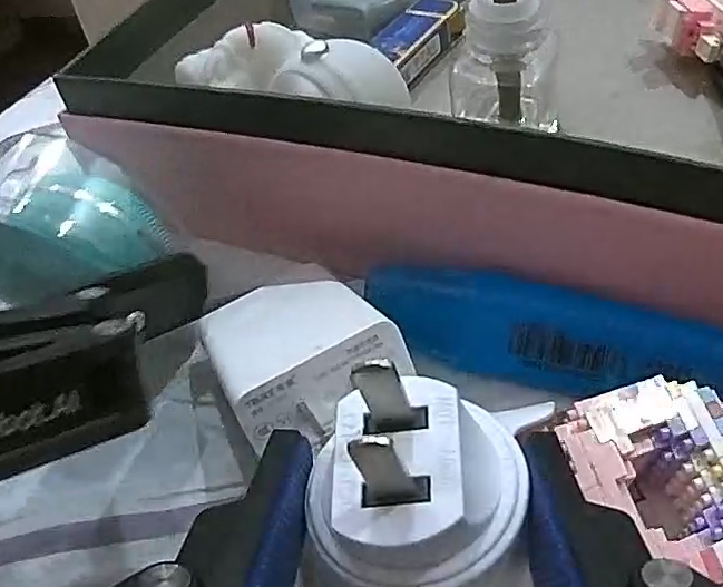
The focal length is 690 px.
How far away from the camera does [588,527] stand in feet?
0.282

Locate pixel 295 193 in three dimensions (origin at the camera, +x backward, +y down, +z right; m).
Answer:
(-0.184, -0.027, -0.018)

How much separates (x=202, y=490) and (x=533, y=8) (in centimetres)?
15.5

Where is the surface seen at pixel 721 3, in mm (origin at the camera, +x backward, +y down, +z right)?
(-219, -110, 135)

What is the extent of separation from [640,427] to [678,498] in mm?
18

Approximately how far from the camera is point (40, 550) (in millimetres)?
155

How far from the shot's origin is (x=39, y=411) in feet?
0.352

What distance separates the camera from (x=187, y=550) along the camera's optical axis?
86 millimetres

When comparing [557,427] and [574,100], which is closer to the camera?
[557,427]

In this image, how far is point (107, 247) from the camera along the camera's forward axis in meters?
0.166

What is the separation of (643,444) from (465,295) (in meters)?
0.057

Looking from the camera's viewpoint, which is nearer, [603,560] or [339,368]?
[603,560]

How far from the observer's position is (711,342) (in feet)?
0.470

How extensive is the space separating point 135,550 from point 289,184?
0.103 metres

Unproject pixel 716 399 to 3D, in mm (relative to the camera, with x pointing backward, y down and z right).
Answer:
(-132, 23, 75)

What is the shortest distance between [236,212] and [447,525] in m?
0.134

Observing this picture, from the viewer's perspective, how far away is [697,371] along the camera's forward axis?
0.144m

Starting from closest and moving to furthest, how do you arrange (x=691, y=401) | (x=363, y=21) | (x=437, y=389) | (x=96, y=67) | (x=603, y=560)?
(x=603, y=560), (x=437, y=389), (x=691, y=401), (x=96, y=67), (x=363, y=21)

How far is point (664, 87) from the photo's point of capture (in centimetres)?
23.0

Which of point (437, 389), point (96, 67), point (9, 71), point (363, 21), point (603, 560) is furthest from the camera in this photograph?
point (9, 71)

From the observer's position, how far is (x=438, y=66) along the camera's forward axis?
0.259 m

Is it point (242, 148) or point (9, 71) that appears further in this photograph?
point (9, 71)

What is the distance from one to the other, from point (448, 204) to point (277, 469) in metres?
0.082
